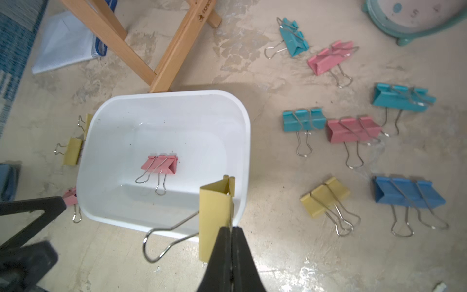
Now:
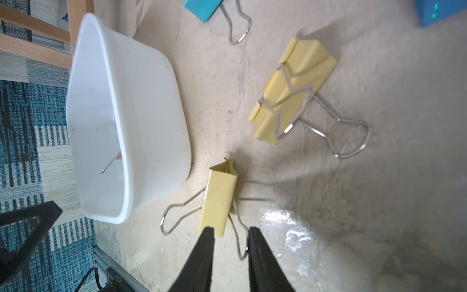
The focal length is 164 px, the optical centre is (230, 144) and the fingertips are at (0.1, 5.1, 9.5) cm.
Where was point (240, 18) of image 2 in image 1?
[306, 146]
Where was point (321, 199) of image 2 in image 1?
[326, 253]
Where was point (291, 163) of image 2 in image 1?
[315, 231]
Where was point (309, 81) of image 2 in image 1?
[336, 197]
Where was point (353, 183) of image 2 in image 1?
[341, 249]
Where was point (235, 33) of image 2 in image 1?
[300, 150]
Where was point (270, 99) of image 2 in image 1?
[315, 195]
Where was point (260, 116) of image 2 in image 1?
[307, 201]
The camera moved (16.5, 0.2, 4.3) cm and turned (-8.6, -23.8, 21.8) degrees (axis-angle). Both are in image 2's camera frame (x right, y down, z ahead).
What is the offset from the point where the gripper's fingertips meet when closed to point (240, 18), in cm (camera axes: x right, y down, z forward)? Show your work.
In image 1: (306, 146)
Lens distortion: small
Without the rotation = (306, 146) rotated by (8.6, 23.8, -21.8) degrees = (405, 61)
Shift in x = 405 - 240 = 165 px
Pixels from centre = 405 - 230 = 175 px
Depth = (focal length * move right - pixels from centre * move ahead) / shift = (164 * 16.5 - 175 * 4.3) / 165 = (2706 - 752.5) / 165 = 1953.5 / 165 = 11.8 cm
Right of the camera: about 0.8 cm
Down from the camera: about -8.4 cm
Offset = (right, down, depth) - fingertips = (0.8, -8.4, 11.8) - (0.1, 5.1, 9.5) = (0.7, -13.5, 2.3) cm
Is that point where the fingertips would close? no
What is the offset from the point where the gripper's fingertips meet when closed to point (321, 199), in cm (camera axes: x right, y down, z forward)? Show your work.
In image 1: (326, 253)
Lens distortion: small
Without the rotation = (326, 253) rotated by (8.6, 23.8, -21.8) degrees = (491, 191)
Shift in x = 491 - 321 = 170 px
Pixels from centre = 491 - 230 = 261 px
Depth = (focal length * move right - pixels from centre * move ahead) / shift = (164 * 16.5 - 261 * 4.3) / 170 = (2706 - 1122.3) / 170 = 1583.7 / 170 = 9.3 cm
Right of the camera: about 5.2 cm
Down from the camera: about 2.9 cm
Offset = (right, down, depth) - fingertips = (5.2, 2.9, 9.3) - (0.1, 5.1, 9.5) = (5.1, -2.2, -0.2) cm
Is that point where the fingertips would close? no
